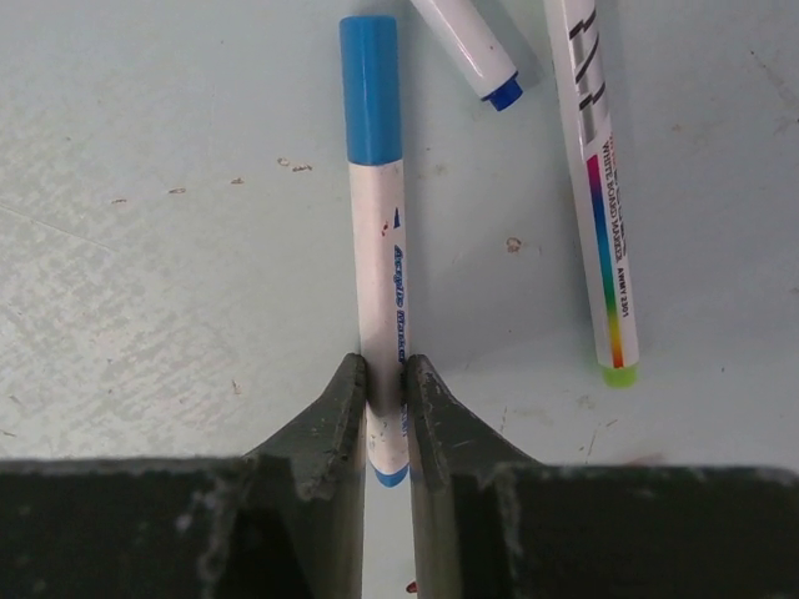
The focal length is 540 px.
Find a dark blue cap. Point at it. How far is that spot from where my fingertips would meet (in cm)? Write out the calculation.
Where the fingertips would meet: at (386, 365), depth ≈ 14.9 cm
Dark blue cap: at (367, 31), depth ≈ 11.0 cm
Forward = object depth − fingertip depth = 11.0 − 14.9 = -3.9 cm
Right of the fingertips ≈ -0.4 cm
Down from the fingertips ≈ -7.3 cm
Straight-line distance = √(forward² + right² + down²) = √((-3.9)² + (-0.4)² + (-7.3)²) = 8.3 cm
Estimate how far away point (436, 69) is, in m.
0.122
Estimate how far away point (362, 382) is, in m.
0.121
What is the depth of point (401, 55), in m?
0.121
